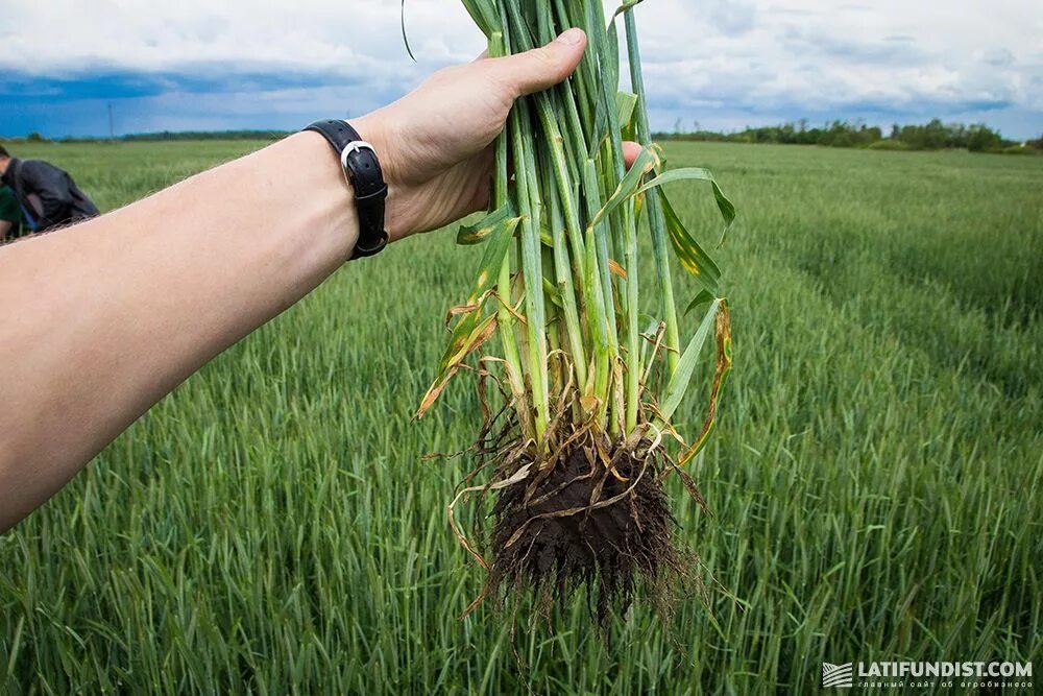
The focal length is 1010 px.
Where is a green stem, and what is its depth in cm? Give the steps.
Pixel: (654, 209)
Opposite edges: (629, 12), (676, 368)
Size in pixels = sqrt((676 - 629)^2 + (368 - 12)^2) = 359 px
Physical size: about 17.1 cm
Depth = focal length * physical size / size in pixels = 1010 * 17.1 / 359 = 48.1 cm
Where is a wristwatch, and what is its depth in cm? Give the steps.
Pixel: (360, 182)
Opposite edges: (340, 121), (381, 250)
Size in pixels = sqrt((381 - 340)^2 + (250 - 121)^2) = 135 px
Physical size: about 6.4 cm
Depth = focal length * physical size / size in pixels = 1010 * 6.4 / 135 = 47.9 cm
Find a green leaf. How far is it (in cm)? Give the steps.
Pixel: (687, 364)
Opposite edges: (662, 418), (718, 300)
Size in pixels = sqrt((718 - 662)^2 + (418 - 300)^2) = 131 px
Physical size: about 6.2 cm
Depth = focal length * physical size / size in pixels = 1010 * 6.2 / 131 = 47.8 cm
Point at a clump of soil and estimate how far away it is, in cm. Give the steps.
Pixel: (586, 531)
Opposite edges: (492, 542), (672, 523)
Size in pixels = sqrt((672 - 492)^2 + (542 - 523)^2) = 181 px
Physical size: about 8.1 cm
Depth = focal length * physical size / size in pixels = 1010 * 8.1 / 181 = 45.2 cm
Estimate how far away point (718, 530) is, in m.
0.635
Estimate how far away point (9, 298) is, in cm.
38.4
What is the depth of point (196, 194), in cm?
43.4
